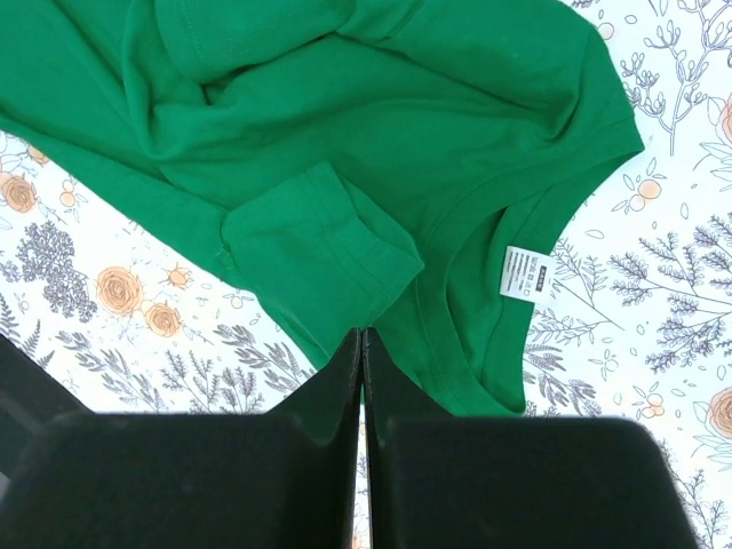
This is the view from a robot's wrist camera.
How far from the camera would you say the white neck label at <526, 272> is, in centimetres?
28.0cm

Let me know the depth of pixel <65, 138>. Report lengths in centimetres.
31.7cm

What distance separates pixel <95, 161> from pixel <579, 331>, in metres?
0.343m

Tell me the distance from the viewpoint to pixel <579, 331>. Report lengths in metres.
0.291m

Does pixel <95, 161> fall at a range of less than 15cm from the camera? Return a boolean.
False

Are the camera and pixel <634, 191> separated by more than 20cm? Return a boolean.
True

